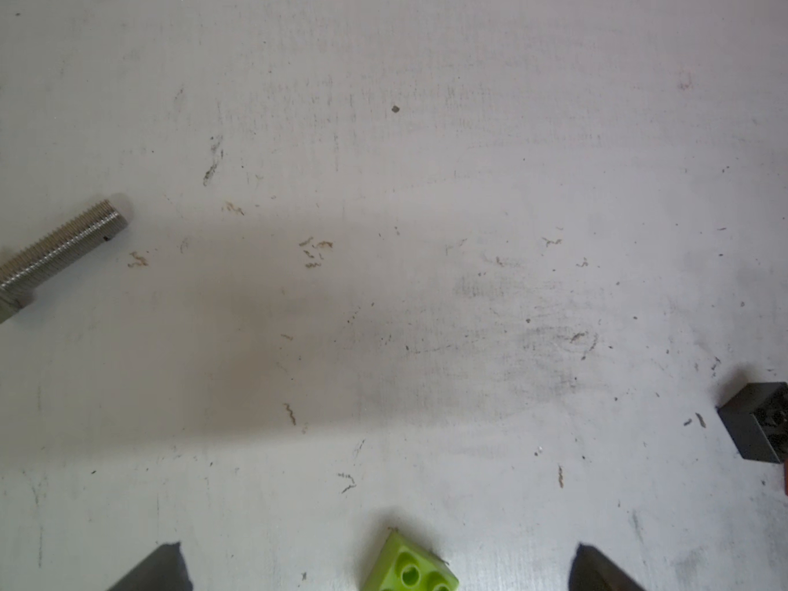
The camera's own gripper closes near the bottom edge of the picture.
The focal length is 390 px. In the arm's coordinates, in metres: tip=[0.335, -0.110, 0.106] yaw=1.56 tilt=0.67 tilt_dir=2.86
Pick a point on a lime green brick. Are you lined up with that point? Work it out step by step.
Lime green brick: at (408, 589)
Where the gripper would land if it went straight down: (336, 494)
Error right in the picture ≈ 0.029 m
Error up in the picture ≈ -0.035 m
Picture right, in the arm's axes = (cos(yaw), sin(yaw)) = (cos(1.56), sin(1.56)) = (0.011, 1.000)
Picture up, in the arm's axes = (-sin(yaw), cos(yaw)) = (-1.000, 0.011)
Move = error right · picture right + error up · picture up = 0.029 · (0.011, 1.000) + (-0.035) · (-1.000, 0.011) = (0.035, 0.029) m
Goal = tip + move = (0.335, -0.110) + (0.035, 0.029) = (0.370, -0.081) m
Length of the move = √(0.035² + 0.029²) = 0.045 m
Lined up (within 0.02 m)? 0.045 ≥ 0.02, so no
